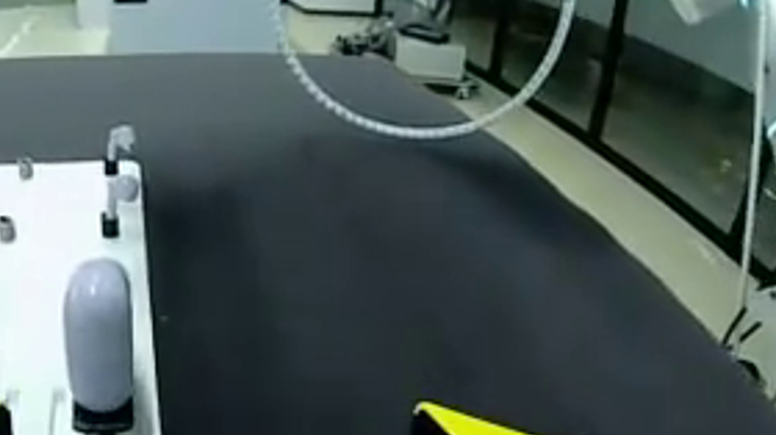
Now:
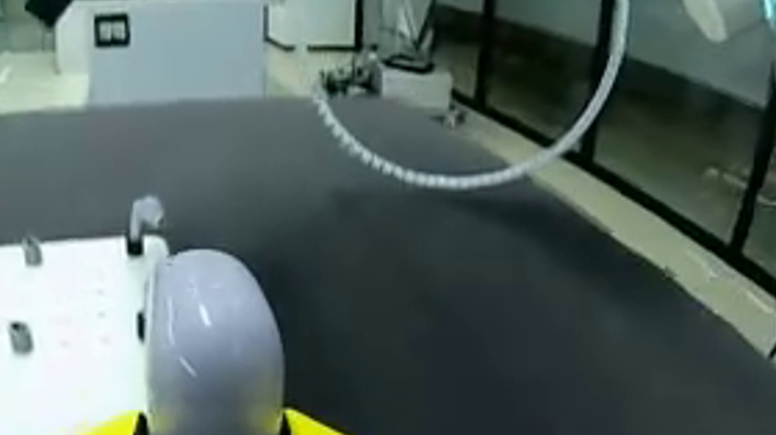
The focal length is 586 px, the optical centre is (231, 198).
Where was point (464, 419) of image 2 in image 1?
[366, 318]
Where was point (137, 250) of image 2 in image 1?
[113, 171]
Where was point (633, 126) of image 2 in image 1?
[643, 110]
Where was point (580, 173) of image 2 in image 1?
[583, 149]
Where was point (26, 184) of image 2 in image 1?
[28, 117]
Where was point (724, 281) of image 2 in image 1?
[719, 269]
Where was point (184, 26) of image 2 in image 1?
out of view
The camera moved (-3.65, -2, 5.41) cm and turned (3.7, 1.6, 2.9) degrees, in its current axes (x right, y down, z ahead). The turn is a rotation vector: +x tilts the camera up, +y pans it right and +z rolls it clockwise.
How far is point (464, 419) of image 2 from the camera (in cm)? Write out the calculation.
In image 1: (366, 318)
Lens distortion: too large to triangulate
Depth ≈ 22.1 cm
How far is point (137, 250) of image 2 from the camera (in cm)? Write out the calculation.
In image 1: (113, 171)
Lens distortion: small
Corrected for the turn = (113, 171) rotated by (-3.7, -1.6, -2.9) degrees = (96, 215)
Disparity in x = 96 - 137 = -41 px
Pixels from centre = 96 - 231 = -135 px
Depth = (focal length * move right - pixels from centre * move ahead) / disparity = (586 * (-3.65) - (-135) * 5.41) / (-41) = (-2138.9 - (-730.35)) / (-41) = -1408.55 / (-41) = 34.4 cm
